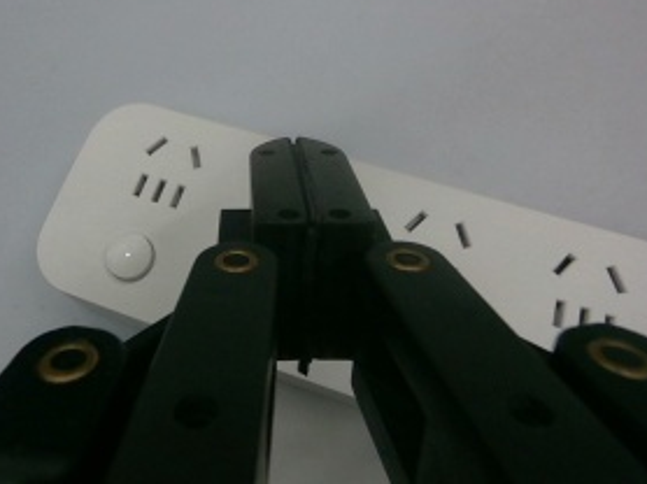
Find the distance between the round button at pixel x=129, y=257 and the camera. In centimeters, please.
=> That's 15.1 centimeters.
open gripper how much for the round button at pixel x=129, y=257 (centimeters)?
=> The round button at pixel x=129, y=257: about 1.4 centimeters.
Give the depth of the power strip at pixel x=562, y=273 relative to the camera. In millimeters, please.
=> The power strip at pixel x=562, y=273 sits about 143 millimeters away.
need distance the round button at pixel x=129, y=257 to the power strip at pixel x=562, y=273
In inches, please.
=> I get 4.9 inches.
